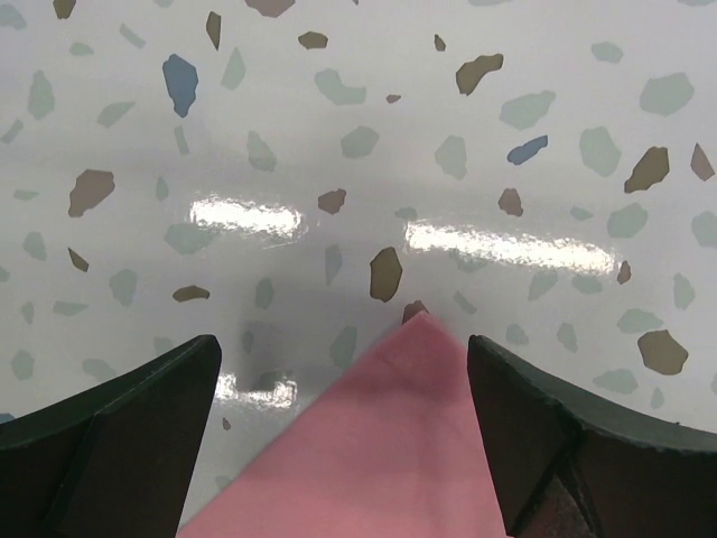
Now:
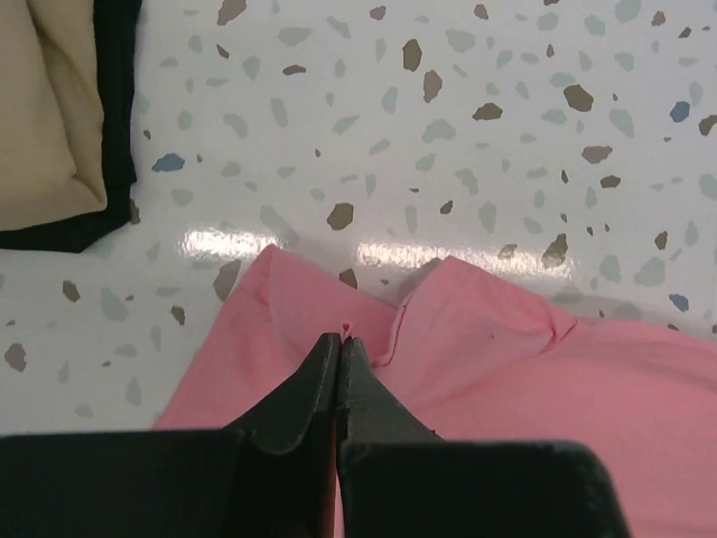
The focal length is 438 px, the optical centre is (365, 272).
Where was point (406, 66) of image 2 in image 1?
[374, 293]
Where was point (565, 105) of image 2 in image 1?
[637, 365]
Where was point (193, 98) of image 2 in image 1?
[35, 331]
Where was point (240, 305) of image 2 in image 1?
out of view
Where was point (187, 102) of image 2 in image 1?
[27, 337]
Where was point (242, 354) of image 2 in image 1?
out of view
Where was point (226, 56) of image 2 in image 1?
[85, 268]
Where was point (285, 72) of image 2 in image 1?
[176, 296]
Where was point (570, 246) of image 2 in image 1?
out of view
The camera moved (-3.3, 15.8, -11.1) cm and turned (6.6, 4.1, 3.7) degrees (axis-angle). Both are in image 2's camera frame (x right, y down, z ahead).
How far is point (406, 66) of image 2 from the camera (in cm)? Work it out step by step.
In image 1: (374, 293)
Lens distortion: small
Corrected for the turn = (374, 293) rotated by (-6.6, -4.1, -3.7) degrees = (346, 344)
Shift in y = 344 - 66 = 278 px
Pixels from centre = 344 - 272 = 72 px
Depth = (focal length · move down - pixels from centre · move ahead) / shift = (438 · 15.8 - 72 · (-11.1)) / 278 = (6920.4 - (-799.2)) / 278 = 7719.6 / 278 = 27.8 cm
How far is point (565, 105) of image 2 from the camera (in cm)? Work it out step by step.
In image 1: (637, 365)
Lens distortion: small
Corrected for the turn = (637, 365) rotated by (-6.6, -4.1, -3.7) degrees = (609, 397)
Shift in y = 397 - 105 = 292 px
Pixels from centre = 397 - 272 = 125 px
Depth = (focal length · move down - pixels from centre · move ahead) / shift = (438 · 15.8 - 125 · (-11.1)) / 292 = (6920.4 - (-1387.5)) / 292 = 8307.9 / 292 = 28.5 cm
